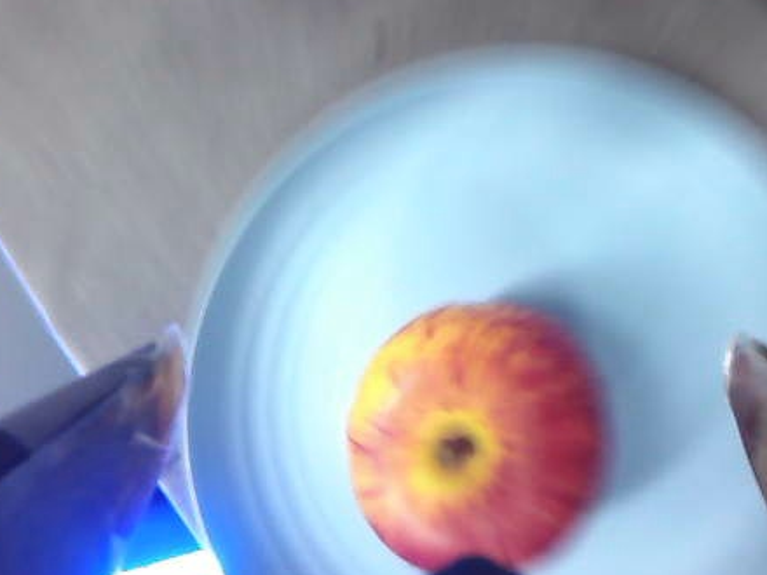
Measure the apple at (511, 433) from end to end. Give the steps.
Real size ≈ 6.1 cm
Endpoints: (349, 441), (603, 430)
Size in the image = √((603 - 349)² + (441 - 430)²) = 254 px
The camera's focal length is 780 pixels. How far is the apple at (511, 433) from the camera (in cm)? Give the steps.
Distance from the camera = focal length · real size / size in the image = 780 · 6.1 / 254 = 18.7 cm
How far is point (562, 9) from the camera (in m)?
0.27
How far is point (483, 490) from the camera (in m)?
0.18
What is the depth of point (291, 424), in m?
0.25
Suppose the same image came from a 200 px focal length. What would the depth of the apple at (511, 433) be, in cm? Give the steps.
Distance from the camera = focal length · real size / size in the image = 200 · 6.1 / 254 = 4.8 cm
